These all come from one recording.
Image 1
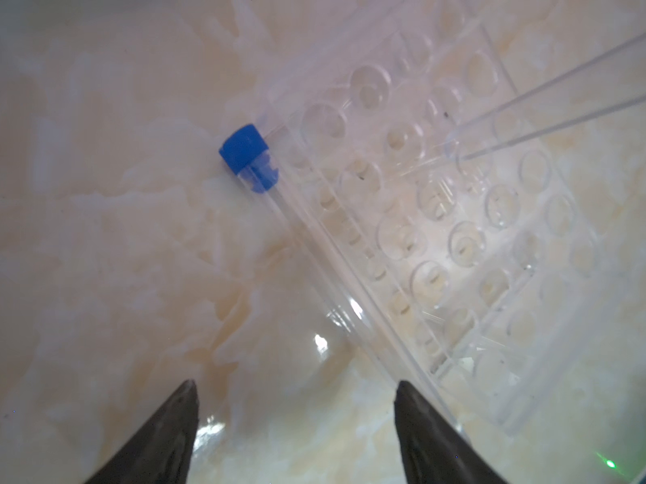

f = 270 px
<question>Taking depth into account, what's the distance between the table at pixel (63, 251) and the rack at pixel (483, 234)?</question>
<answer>6.9 in.</answer>
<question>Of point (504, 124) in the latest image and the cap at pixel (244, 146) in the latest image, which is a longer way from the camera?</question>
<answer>Point (504, 124) in the latest image.</answer>
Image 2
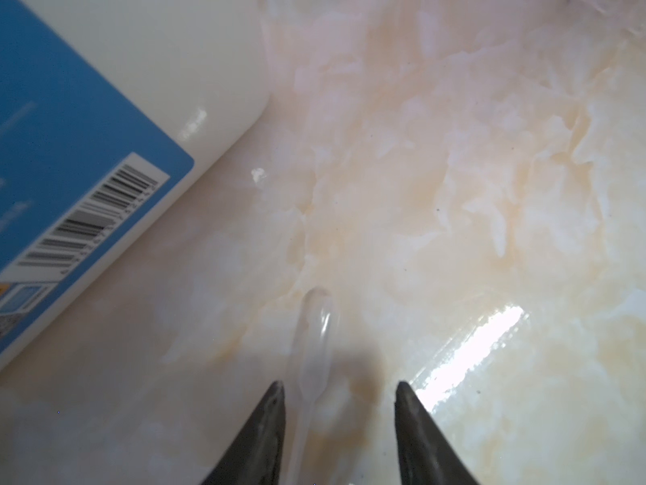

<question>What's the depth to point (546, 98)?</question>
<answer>4.8 in.</answer>
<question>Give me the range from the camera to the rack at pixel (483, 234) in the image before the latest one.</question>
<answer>5.5 in.</answer>
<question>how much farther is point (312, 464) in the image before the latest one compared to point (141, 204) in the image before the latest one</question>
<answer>0.9 in.</answer>
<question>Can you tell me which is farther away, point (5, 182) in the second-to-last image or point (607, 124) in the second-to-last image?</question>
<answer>Point (607, 124) in the second-to-last image.</answer>
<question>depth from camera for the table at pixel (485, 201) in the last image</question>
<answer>4.6 in.</answer>
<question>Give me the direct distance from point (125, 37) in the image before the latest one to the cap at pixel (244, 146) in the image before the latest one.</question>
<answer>2.2 in.</answer>
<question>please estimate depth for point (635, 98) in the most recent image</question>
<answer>4.8 in.</answer>
